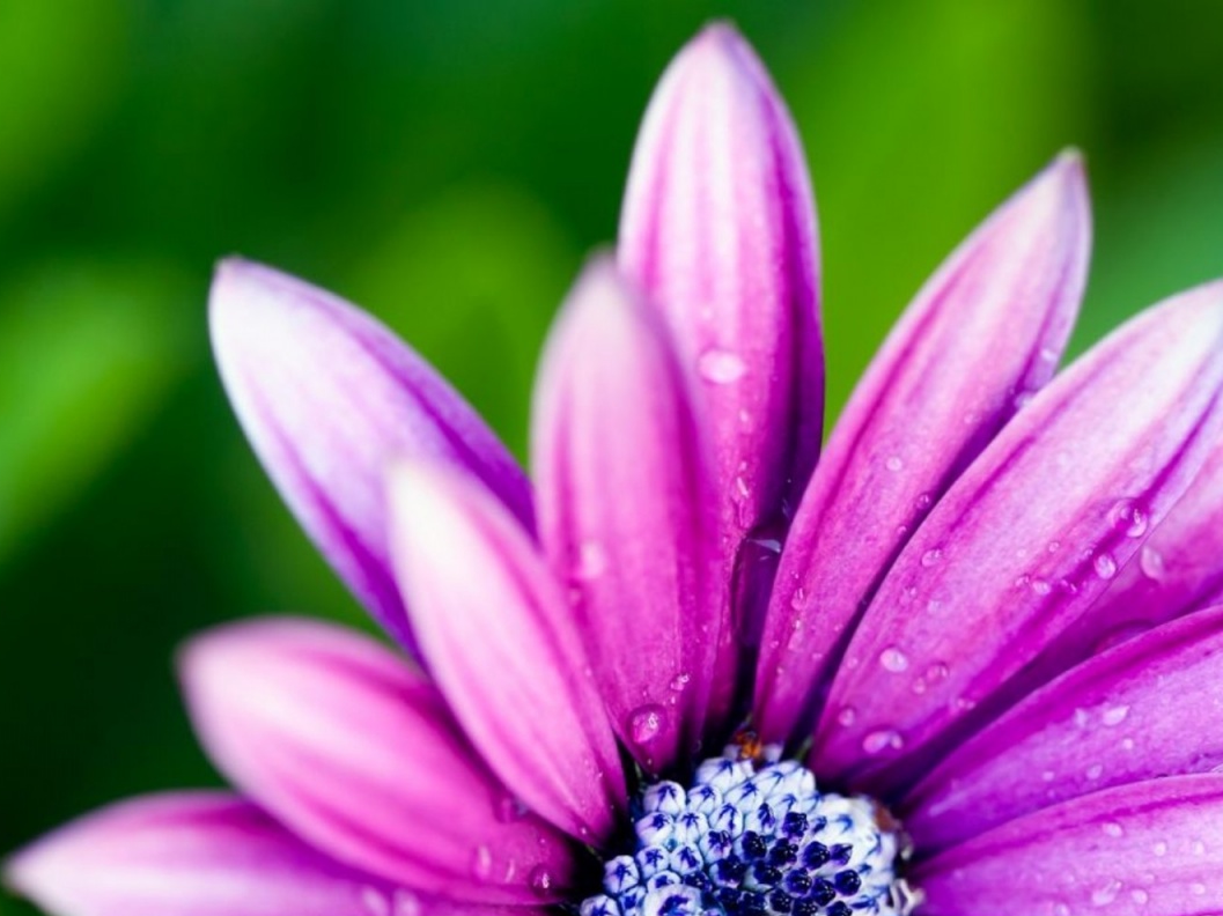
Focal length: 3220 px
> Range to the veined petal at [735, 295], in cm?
10.4 cm.
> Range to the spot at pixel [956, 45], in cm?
15.4 cm.
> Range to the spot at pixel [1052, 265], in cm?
10.4 cm.
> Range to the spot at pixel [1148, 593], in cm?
11.0 cm.
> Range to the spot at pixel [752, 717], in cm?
11.5 cm.
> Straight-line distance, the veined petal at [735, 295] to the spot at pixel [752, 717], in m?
0.018 m.
